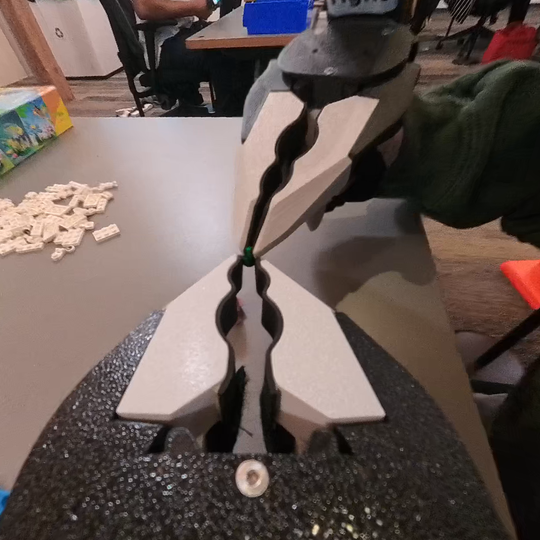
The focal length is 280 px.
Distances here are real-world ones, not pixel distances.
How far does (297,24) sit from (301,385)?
64.55 inches

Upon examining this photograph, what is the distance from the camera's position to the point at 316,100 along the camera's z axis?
0.577ft

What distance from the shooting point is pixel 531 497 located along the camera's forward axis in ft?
0.508

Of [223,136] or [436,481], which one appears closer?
[436,481]

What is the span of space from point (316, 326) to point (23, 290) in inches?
10.60

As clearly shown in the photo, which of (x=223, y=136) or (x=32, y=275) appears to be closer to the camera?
(x=32, y=275)

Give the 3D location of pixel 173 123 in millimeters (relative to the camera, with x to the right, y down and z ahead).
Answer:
(-172, -253, 487)

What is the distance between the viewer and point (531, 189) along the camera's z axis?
201mm

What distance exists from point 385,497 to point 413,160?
21.6 cm

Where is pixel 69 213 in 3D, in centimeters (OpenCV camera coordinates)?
(-23.3, -6.4, 30.4)

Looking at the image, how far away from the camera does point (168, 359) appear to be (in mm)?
74

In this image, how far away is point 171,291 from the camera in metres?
0.226

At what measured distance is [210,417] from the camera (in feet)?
0.228

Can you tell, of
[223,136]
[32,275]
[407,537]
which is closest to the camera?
[407,537]

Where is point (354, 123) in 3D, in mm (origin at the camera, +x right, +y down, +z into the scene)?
(41, -73, 148)

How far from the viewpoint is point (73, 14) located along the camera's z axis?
3071 mm

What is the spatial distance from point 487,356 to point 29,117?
119.4 centimetres

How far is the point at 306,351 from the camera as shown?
8.0cm

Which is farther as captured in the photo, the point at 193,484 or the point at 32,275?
the point at 32,275

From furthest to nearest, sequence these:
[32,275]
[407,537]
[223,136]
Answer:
[223,136] → [32,275] → [407,537]

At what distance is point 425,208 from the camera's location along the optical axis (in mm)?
233

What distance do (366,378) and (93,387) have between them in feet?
0.231

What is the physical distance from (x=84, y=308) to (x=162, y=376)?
190mm
